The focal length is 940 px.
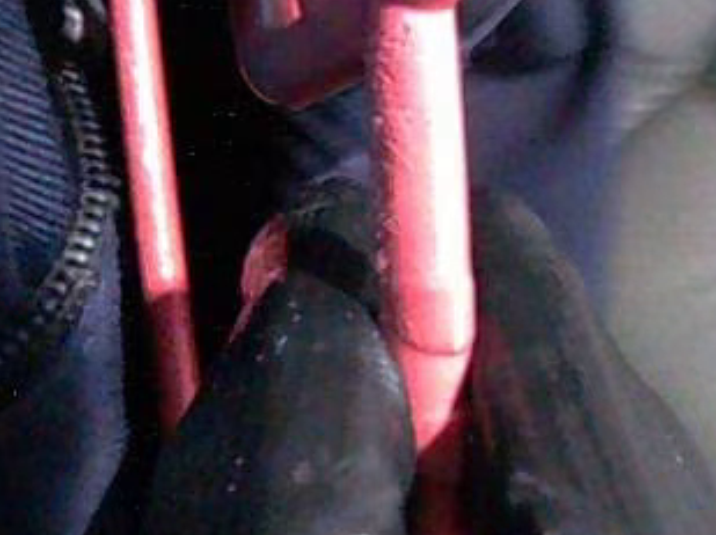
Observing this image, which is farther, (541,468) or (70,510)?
(70,510)

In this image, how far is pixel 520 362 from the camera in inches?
2.55

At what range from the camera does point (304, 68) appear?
0.252 ft

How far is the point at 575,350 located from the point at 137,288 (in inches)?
1.89

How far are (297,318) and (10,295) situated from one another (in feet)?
0.085

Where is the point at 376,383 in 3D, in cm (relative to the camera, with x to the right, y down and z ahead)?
(0.1, 0.8, 6.4)

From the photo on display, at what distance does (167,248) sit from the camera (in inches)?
3.75

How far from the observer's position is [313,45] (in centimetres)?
7.4

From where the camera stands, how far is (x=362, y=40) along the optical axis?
0.067 meters

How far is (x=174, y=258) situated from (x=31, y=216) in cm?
2.2

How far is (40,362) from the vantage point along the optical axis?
0.079 m

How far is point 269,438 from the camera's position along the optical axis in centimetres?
5.9

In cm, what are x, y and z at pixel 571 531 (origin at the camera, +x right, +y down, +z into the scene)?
(1.3, 1.5, 5.8)

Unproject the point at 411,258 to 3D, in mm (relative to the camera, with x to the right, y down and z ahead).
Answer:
(4, -1, 66)

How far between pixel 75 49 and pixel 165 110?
0.56 inches

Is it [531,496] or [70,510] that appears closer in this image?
[531,496]

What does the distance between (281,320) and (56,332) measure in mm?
25

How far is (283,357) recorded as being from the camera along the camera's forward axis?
6.3 centimetres

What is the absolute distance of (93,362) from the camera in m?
0.084

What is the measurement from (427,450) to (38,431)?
35 millimetres
